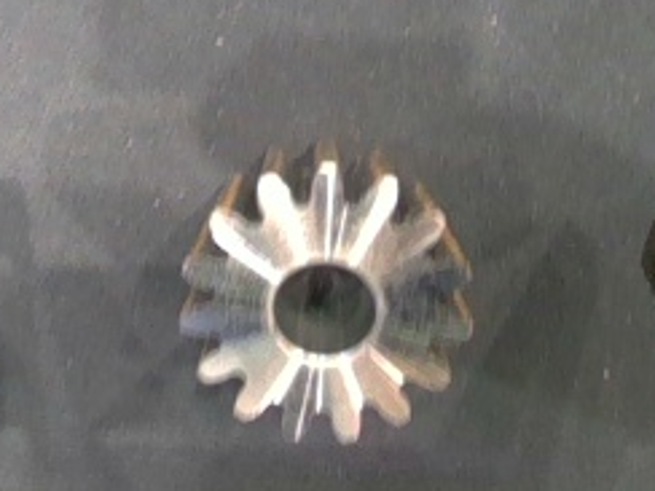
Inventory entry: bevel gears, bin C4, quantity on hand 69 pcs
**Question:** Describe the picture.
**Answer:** A shiny metal gear with a central hole sits on a dark grey surface, slightly blurred.

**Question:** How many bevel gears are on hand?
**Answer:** 69 pcs

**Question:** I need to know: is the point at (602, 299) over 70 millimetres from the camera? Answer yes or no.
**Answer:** Yes.

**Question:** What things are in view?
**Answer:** A metal gear on a dark grey surface, and part of a dark object at the right edge.

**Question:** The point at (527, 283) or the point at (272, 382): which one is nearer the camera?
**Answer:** Between the point at (527, 283) and the point at (272, 382), the one more in the foreground is the point at (272, 382).

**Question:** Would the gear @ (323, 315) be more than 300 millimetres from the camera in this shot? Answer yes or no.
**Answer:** No.

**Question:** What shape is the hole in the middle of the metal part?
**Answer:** Round

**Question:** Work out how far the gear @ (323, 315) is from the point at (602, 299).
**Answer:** The distance from the gear @ (323, 315) to the point at (602, 299) is 50 millimetres.

